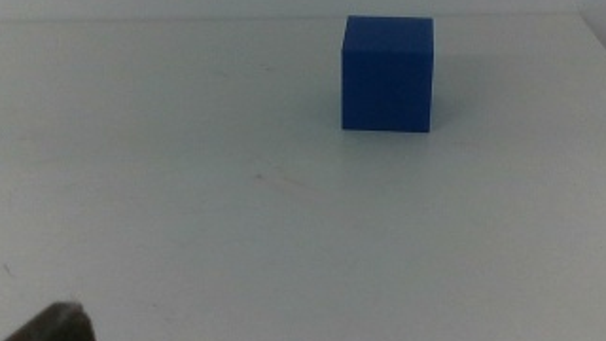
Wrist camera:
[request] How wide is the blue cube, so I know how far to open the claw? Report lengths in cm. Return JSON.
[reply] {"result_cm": 5.0}
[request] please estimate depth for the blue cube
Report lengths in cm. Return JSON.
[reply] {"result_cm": 46.8}
